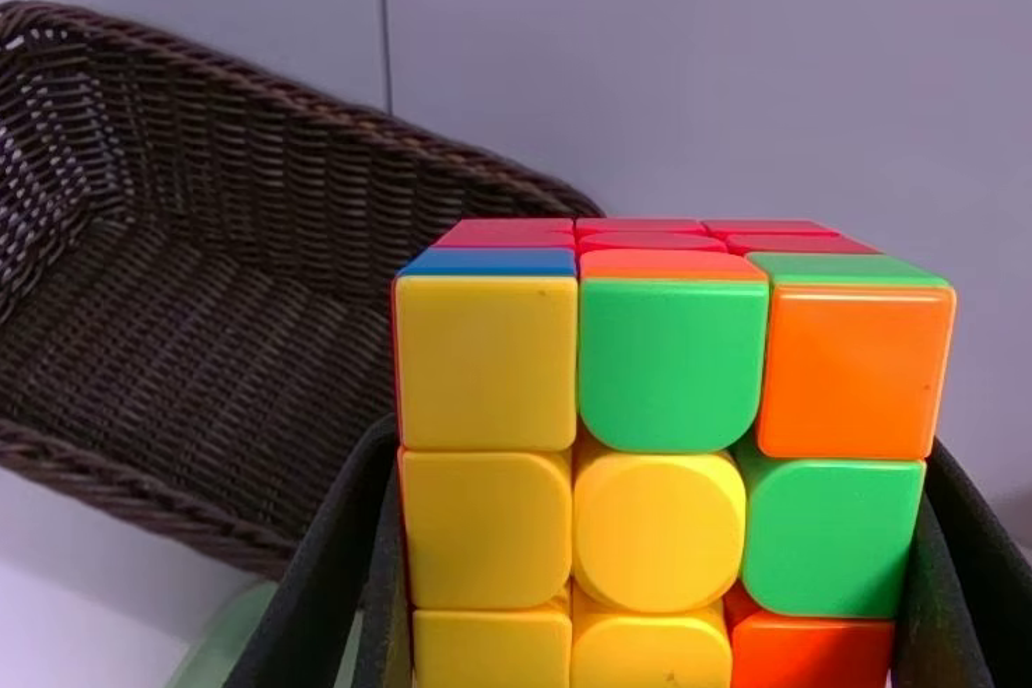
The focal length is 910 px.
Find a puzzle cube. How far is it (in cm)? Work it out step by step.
Pixel: (659, 501)
Edge pixels: (574, 521), (743, 538)
Apparent size = sqrt((743 - 574)^2 + (538 - 521)^2) = 170 px
Physical size ≈ 2.0 cm
Distance = focal length * physical size / apparent size = 910 * 2.0 / 170 = 10.7 cm
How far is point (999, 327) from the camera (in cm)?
34.7
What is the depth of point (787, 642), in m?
0.113
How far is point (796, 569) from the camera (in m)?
0.110
